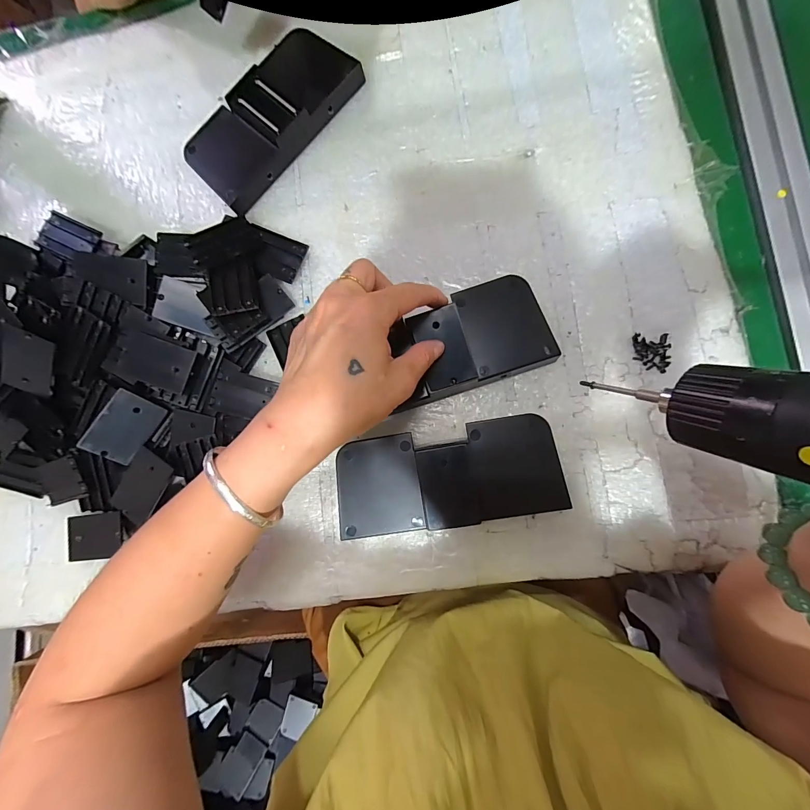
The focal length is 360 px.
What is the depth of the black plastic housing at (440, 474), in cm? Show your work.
Edge pixels: (338, 496), (560, 462)
Actual span ≈ 16.8 cm
Apparent span = √((560 − 338)² + (496 − 462)²) = 225 px
Distance from the camera = focal length × actual span / apparent span = 360 × 16.8 / 225 = 26.9 cm
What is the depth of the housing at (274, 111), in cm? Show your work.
Edge pixels: (334, 45), (207, 184)
Actual span ≈ 16.5 cm
Apparent span = √((334 − 207)² + (184 − 45)²) = 188 px
Distance from the camera = focal length × actual span / apparent span = 360 × 16.5 / 188 = 31.6 cm
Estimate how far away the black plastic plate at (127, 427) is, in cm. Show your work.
Edge pixels: (144, 399), (101, 457)
Actual span ≈ 5.7 cm
Apparent span = √((144 − 101)² + (457 − 399)²) = 72 px
Distance from the camera = focal length × actual span / apparent span = 360 × 5.7 / 72 = 28.5 cm
